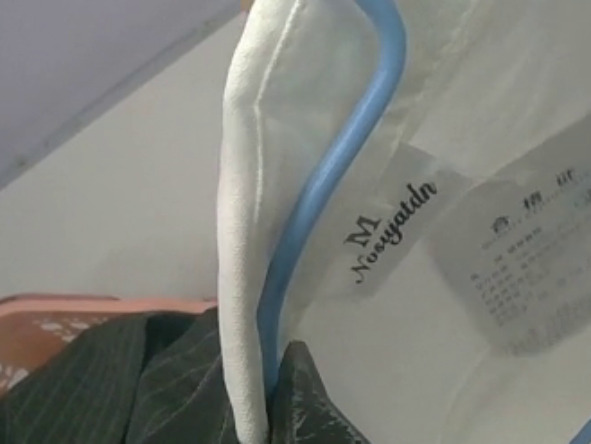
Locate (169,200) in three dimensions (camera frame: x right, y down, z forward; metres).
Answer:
(-0.116, -0.020, 0.647)

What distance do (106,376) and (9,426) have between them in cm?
8.1

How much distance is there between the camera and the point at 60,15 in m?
0.653

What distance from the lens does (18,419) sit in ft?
1.387

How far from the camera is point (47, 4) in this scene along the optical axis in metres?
0.640

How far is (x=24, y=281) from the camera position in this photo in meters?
0.670

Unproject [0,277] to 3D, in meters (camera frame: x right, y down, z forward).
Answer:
(-0.287, 0.054, 0.682)

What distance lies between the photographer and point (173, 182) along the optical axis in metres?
0.654

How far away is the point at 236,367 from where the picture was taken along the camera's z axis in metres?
0.106

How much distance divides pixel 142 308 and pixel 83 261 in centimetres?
27.6

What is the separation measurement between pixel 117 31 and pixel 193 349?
434 millimetres

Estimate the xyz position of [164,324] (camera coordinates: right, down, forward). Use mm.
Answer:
(-72, 56, 385)

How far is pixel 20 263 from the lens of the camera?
681 mm

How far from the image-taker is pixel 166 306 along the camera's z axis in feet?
1.292

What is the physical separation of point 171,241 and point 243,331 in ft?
1.750

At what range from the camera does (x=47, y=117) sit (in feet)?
2.393

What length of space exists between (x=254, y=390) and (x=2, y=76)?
0.648 m

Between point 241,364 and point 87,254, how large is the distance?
58.1cm
